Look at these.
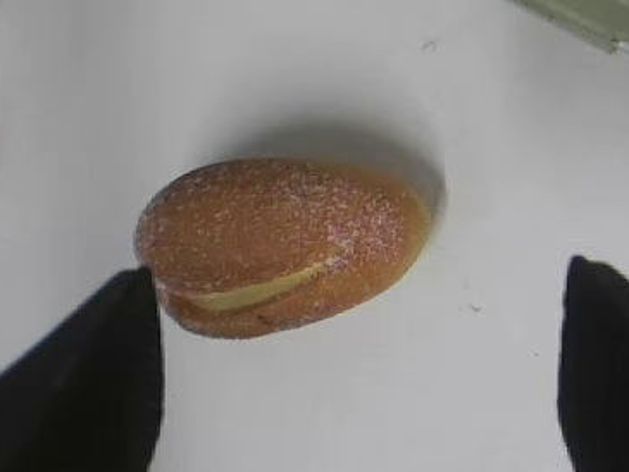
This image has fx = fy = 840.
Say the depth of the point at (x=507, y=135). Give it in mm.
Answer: approx. 297 mm
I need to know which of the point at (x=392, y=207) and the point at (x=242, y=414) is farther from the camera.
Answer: the point at (x=242, y=414)
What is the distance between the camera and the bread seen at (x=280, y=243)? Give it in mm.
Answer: approx. 278 mm
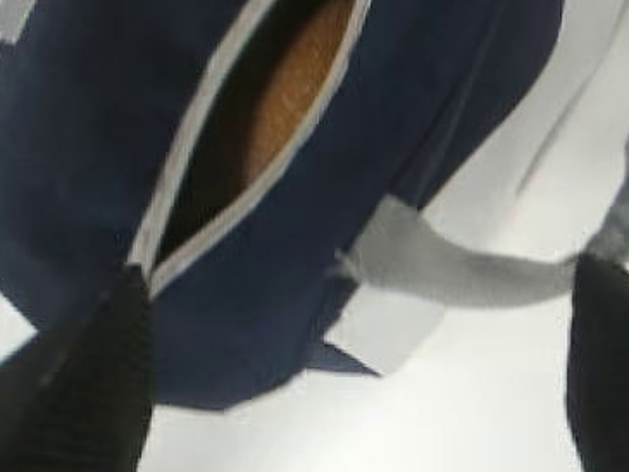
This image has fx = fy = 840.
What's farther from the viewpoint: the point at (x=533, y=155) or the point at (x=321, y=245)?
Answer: the point at (x=533, y=155)
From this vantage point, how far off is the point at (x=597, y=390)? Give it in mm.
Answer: approx. 108 mm
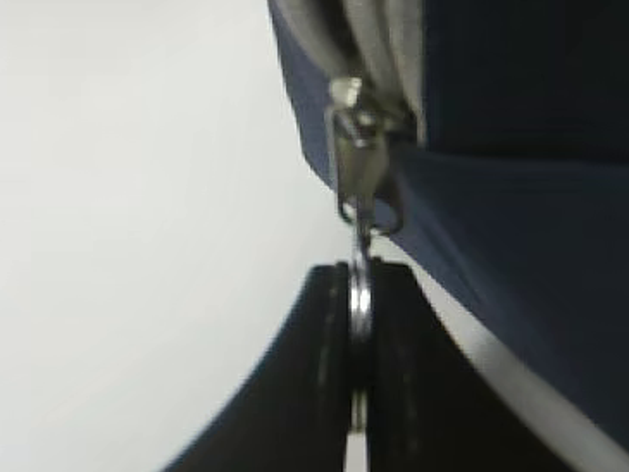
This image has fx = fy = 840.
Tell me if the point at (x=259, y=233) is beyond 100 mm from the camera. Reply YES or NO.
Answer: YES
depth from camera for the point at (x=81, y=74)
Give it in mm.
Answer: approx. 263 mm
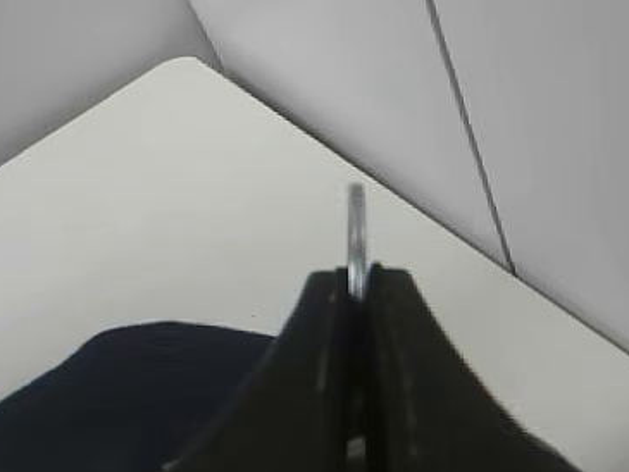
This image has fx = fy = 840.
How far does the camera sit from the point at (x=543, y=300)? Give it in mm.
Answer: approx. 401 mm
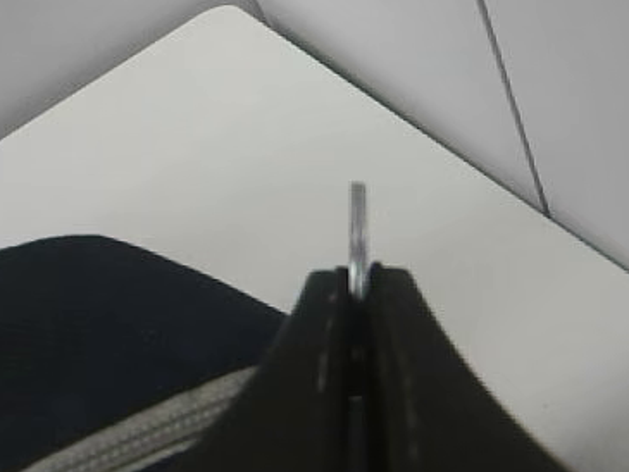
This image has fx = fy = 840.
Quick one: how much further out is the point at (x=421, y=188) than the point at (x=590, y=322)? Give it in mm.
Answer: approx. 102 mm
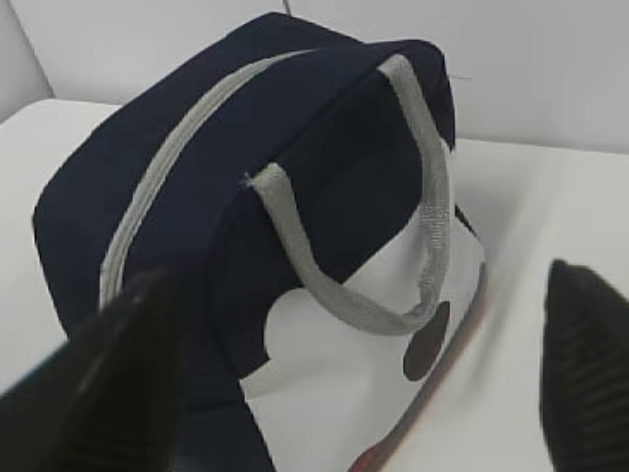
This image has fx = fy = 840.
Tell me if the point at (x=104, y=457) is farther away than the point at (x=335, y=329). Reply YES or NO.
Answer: NO
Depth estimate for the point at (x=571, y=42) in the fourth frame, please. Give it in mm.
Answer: approx. 263 mm
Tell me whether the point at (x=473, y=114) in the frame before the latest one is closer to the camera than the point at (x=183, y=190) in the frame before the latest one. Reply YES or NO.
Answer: YES
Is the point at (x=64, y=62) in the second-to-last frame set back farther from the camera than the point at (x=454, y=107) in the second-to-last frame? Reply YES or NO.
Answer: YES
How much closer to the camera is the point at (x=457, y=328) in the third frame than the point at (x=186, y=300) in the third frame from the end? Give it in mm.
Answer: 315 mm
